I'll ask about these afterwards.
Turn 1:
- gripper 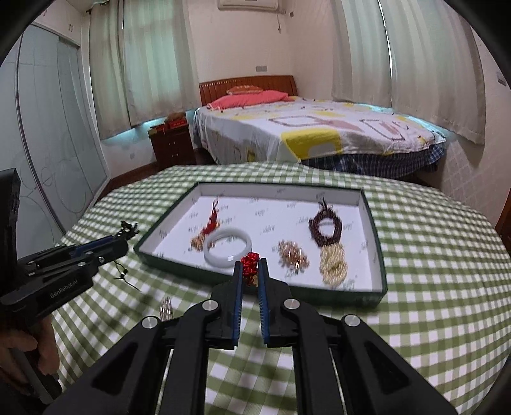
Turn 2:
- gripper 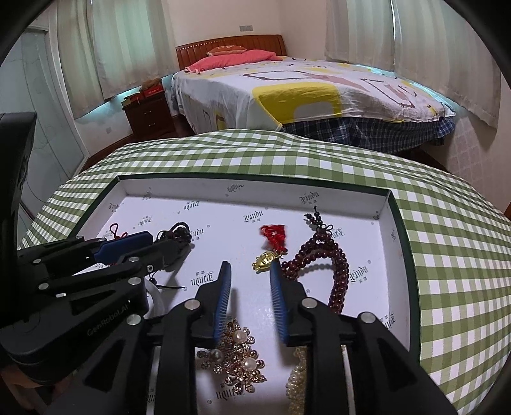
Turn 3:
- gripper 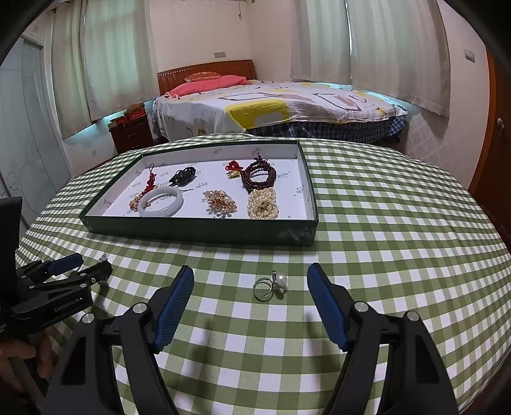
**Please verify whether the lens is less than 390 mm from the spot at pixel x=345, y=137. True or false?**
False.

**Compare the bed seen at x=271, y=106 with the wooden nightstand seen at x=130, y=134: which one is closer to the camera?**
bed

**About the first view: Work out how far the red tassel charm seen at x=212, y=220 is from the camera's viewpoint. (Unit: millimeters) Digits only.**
320

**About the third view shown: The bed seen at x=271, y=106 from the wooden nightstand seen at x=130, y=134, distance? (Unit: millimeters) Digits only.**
1878

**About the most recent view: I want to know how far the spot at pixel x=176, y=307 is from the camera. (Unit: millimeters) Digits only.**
85

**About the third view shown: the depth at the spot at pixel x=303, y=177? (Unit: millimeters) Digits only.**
265

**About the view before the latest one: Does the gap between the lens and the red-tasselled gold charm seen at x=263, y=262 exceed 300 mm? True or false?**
False.

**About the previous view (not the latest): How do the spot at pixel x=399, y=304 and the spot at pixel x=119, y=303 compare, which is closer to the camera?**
spot at pixel x=119, y=303

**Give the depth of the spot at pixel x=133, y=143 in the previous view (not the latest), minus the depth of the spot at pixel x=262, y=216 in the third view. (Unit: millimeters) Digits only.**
261

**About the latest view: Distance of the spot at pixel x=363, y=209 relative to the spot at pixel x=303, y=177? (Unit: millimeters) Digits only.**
96

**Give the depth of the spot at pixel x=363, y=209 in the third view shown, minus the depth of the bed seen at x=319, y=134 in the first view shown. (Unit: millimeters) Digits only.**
-321

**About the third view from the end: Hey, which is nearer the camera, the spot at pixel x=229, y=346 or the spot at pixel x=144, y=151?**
spot at pixel x=229, y=346

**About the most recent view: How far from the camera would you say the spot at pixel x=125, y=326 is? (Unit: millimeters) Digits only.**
59

